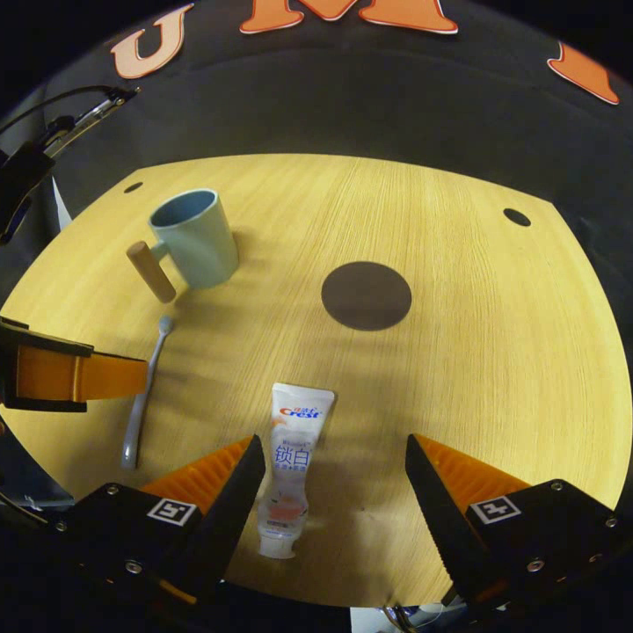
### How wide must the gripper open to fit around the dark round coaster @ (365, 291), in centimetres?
Something like 9 cm.

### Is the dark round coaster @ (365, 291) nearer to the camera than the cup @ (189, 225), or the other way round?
The cup is the nearer one.

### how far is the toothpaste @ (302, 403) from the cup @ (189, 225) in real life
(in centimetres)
I'd say 20 cm.

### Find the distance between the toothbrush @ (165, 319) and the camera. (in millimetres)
Somewhere near 259 mm.

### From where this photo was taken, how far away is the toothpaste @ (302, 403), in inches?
Somewhere near 8 in.

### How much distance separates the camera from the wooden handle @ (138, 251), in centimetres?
Estimated at 19 cm.

